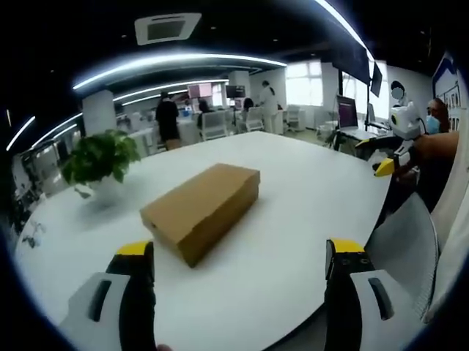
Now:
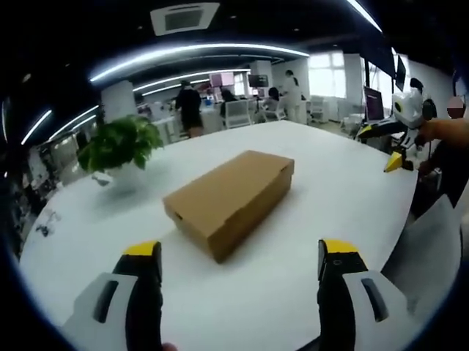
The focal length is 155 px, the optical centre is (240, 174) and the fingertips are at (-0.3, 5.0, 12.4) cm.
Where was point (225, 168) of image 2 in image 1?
[195, 181]
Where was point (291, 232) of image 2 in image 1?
[259, 238]
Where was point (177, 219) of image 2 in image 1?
[152, 228]
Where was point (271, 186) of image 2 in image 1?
[236, 196]
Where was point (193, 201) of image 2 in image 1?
[165, 211]
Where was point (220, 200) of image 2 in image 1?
[189, 210]
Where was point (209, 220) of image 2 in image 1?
[179, 228]
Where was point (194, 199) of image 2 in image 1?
[166, 210]
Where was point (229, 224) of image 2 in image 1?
[197, 231]
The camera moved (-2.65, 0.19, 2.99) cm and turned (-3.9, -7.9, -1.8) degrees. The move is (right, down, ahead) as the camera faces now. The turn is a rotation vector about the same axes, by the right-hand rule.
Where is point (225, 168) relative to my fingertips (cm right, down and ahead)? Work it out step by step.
Same point in image 1: (195, 181)
Lens distortion: small
Corrected for the turn = (195, 181) rotated by (3.9, 7.9, 1.8) degrees = (217, 169)
Disparity in x = 217 − 225 = -8 px, too small to triangulate
Depth ≈ 38.3 cm
Right of the camera = (x − centre x) × depth / focal length = (225 − 240) × 38.3 / 155 = -3.7 cm
Down from the camera = (y − centre y) × depth / focal length = (168 − 174) × 38.3 / 155 = -1.5 cm
From the fingertips = (right, down, depth) − fingertips = (-3.7, -1.5, 38.3) − (-0.3, 5.0, 12.4) = (-3.4, -6.5, 25.9) cm
Would the fingertips close on that exact spot? no
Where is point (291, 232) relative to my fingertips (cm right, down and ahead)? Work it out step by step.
Same point in image 1: (259, 238)
Lens distortion: too large to triangulate
Depth ≈ 29.7 cm
Right of the camera ≈ 10.7 cm
Down from the camera ≈ 12.3 cm
From the fingertips = (right, down, depth) − fingertips = (10.7, 12.3, 29.7) − (-0.3, 5.0, 12.4) = (11.0, 7.3, 17.3) cm
Would the fingertips close on that exact spot? no
